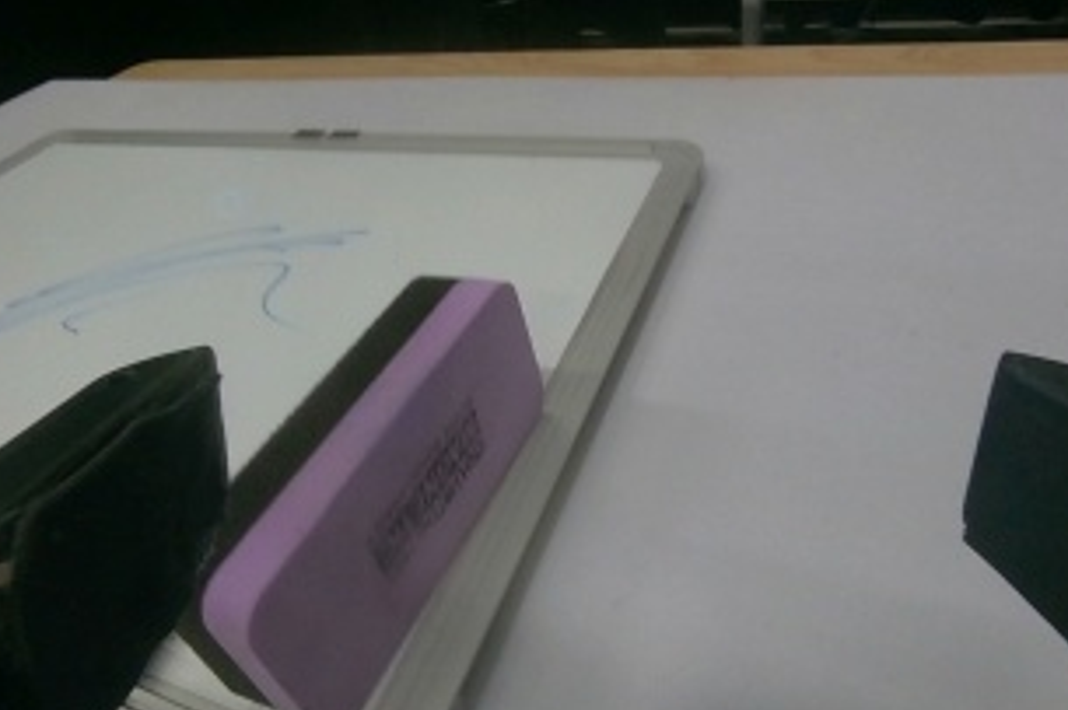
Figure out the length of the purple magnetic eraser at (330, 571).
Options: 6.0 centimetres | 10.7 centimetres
10.7 centimetres
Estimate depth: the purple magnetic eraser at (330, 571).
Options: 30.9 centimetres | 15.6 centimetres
15.6 centimetres
